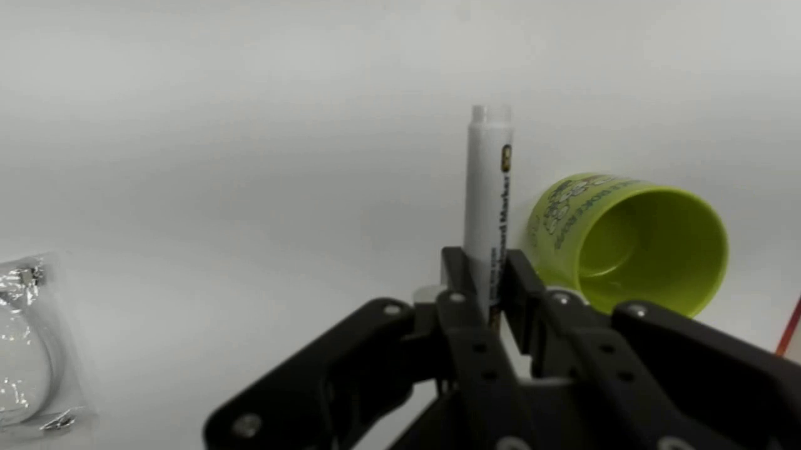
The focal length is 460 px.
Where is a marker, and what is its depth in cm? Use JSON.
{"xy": [490, 129], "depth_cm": 14.3}
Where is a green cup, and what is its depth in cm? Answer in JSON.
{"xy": [627, 235], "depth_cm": 32.4}
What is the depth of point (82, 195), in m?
0.342
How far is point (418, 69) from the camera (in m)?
0.325
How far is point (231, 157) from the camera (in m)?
0.337
